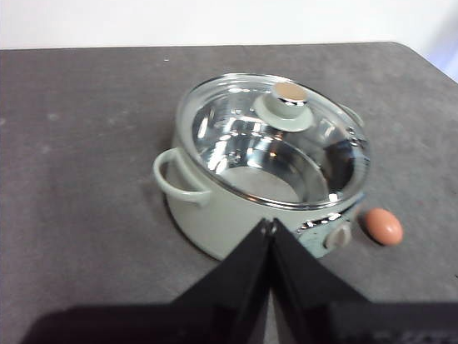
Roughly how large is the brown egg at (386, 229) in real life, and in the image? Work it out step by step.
True size ≈ 5.8 cm
Endpoints: (368, 211), (399, 242)
Apparent size = √((399 - 368)² + (242 - 211)²) = 44 px
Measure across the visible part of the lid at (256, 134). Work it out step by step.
True size ≈ 23.1 cm
Endpoints: (182, 102), (363, 180)
Apparent size = √((363 - 182)² + (180 - 102)²) = 197 px
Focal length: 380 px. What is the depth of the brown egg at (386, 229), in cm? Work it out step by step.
Distance = focal length · true size / apparent size = 380 · 5.8 / 44 = 50.1 cm
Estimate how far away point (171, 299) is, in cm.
41.2
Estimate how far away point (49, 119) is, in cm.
56.2
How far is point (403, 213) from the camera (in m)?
0.600
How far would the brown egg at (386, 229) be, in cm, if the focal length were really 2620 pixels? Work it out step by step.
Distance = focal length · true size / apparent size = 2620 · 5.8 / 44 = 345.4 cm
